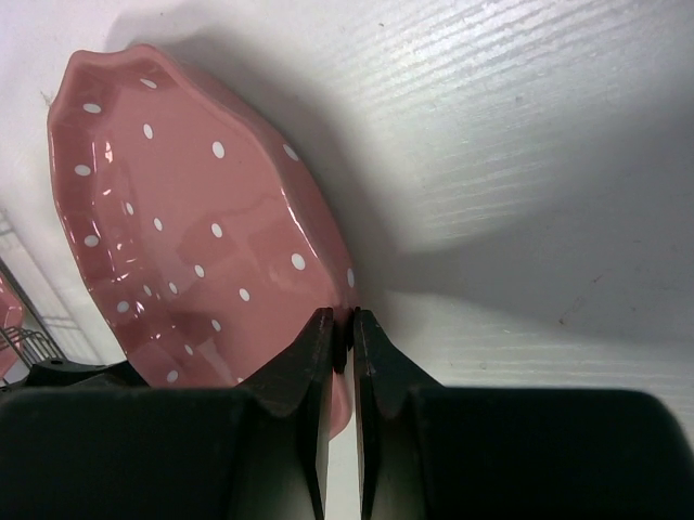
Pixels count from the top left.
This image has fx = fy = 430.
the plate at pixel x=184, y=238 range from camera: 196 millimetres
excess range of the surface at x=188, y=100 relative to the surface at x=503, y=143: 43 millimetres
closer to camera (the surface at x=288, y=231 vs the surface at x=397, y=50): the surface at x=397, y=50
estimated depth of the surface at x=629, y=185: 100 millimetres
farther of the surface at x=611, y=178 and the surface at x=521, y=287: the surface at x=521, y=287
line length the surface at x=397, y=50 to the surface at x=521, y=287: 77 millimetres
